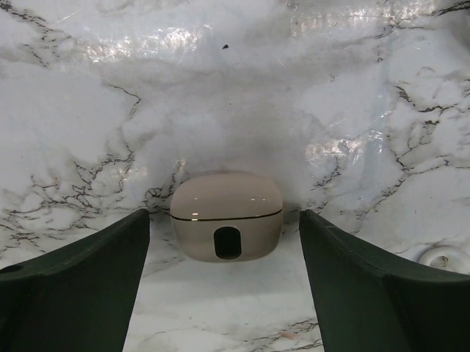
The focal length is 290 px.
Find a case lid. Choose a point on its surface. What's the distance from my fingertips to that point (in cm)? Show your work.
Where the fingertips would meet: pixel (224, 215), depth ≈ 14.9 cm
Case lid: pixel (222, 196), depth ≈ 12.9 cm
Forward = object depth − fingertip depth = 12.9 − 14.9 = -2.0 cm
Right of the fingertips ≈ 0.0 cm
Down from the fingertips ≈ -1.1 cm
Total distance = √(forward² + right² + down²) = √((-2.0)² + 0.0² + (-1.1)²) = 2.3 cm
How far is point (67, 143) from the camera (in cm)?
13.9
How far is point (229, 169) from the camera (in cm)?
14.5
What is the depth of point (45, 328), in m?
0.069
